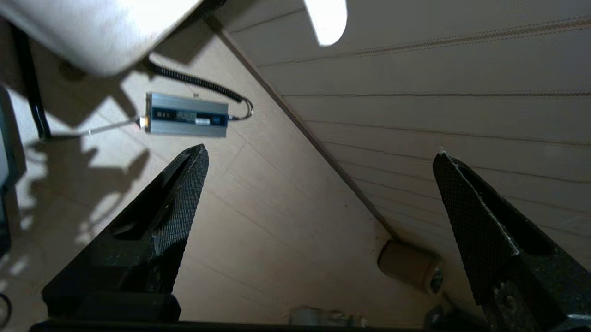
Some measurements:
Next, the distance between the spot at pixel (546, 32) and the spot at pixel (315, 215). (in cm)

About 96.5 cm.

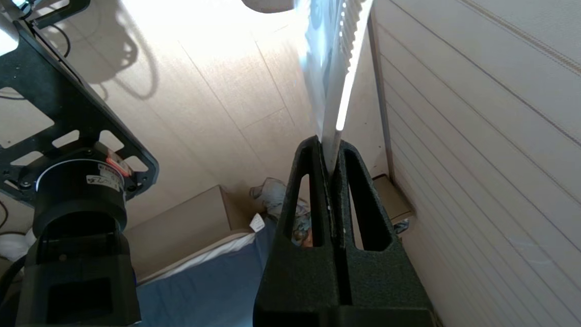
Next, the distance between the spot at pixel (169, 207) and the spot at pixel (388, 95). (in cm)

About 104.3 cm.

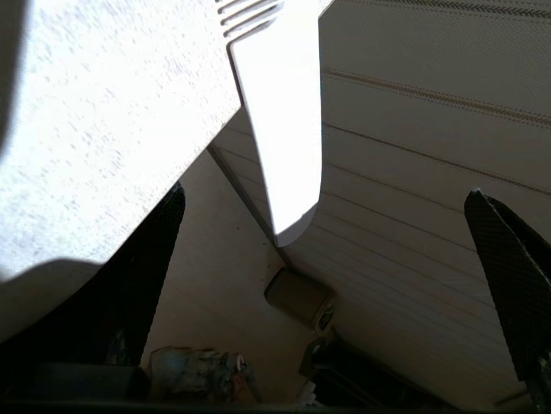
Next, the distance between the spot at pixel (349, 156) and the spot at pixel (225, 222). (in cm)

About 69.3 cm.

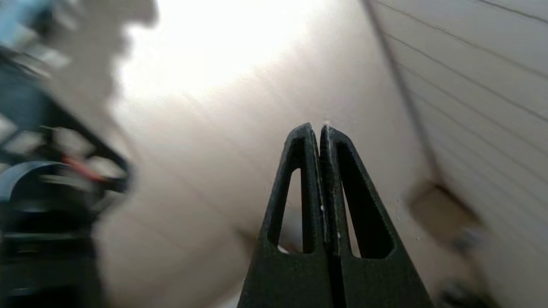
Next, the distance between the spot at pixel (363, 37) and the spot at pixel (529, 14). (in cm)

About 62.9 cm.

